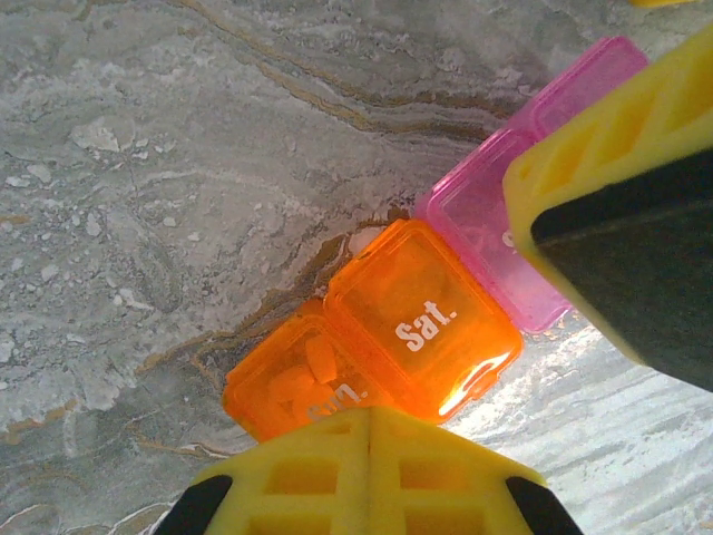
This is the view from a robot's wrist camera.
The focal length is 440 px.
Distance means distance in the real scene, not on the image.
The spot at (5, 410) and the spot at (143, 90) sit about 87 millimeters from each other.
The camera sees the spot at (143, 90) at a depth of 104 millimeters.
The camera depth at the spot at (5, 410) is 109 millimeters.
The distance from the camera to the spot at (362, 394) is 92 millimeters.
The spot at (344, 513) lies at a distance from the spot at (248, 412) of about 41 millimeters.
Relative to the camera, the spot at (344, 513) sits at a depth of 55 millimeters.
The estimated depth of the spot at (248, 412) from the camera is 90 millimeters.
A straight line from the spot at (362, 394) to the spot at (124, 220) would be 71 millimeters long.
